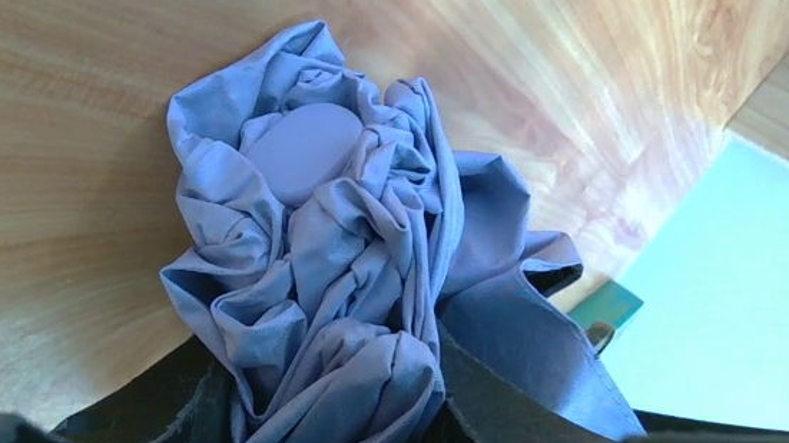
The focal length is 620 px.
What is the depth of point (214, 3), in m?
0.094
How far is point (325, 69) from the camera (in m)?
0.111
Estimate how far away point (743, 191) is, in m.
0.684
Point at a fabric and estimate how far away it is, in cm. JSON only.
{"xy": [317, 271], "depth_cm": 9.6}
